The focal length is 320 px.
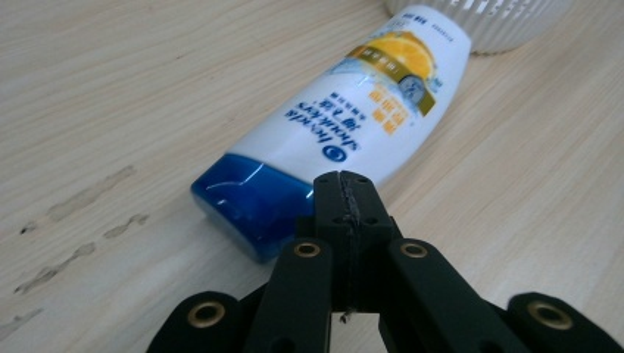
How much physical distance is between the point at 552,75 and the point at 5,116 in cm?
32.8

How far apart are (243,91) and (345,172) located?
4.05 inches

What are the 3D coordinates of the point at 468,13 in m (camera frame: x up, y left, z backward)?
(0.099, -0.095, -0.192)

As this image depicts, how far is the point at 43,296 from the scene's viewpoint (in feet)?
0.405

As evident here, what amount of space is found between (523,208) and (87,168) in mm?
218

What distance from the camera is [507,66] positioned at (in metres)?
0.218

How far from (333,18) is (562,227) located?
7.46 inches

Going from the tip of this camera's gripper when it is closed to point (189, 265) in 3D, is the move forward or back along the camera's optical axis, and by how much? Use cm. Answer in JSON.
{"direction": "forward", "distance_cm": 2.1}

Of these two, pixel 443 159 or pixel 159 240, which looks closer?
pixel 159 240

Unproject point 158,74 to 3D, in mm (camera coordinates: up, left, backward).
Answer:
(60, 89, -185)

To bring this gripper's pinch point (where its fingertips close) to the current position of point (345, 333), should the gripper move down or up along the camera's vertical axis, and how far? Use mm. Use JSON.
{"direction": "down", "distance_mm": 55}

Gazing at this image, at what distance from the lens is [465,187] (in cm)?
16.7

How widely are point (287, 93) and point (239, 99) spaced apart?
2.8 cm

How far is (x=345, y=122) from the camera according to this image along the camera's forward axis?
13.5 centimetres

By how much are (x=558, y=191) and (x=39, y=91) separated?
0.285 meters

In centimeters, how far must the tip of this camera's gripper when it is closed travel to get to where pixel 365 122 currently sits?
4.1

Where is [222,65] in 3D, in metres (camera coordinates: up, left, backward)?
(0.067, 0.054, -0.193)

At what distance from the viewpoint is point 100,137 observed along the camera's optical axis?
16.0 cm

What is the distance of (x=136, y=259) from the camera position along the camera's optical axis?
133 mm

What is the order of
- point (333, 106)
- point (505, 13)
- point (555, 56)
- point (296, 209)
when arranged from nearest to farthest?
point (296, 209), point (333, 106), point (505, 13), point (555, 56)

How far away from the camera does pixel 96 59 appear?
18.5 cm

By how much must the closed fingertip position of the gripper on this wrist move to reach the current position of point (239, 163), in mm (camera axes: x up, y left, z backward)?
(12, 38, -12)

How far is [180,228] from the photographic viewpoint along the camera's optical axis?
0.142 metres

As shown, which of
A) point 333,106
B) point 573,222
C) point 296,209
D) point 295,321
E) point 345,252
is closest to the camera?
point 295,321

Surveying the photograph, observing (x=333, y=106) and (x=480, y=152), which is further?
(x=480, y=152)

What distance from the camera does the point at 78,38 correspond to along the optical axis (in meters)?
0.192

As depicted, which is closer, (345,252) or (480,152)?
(345,252)
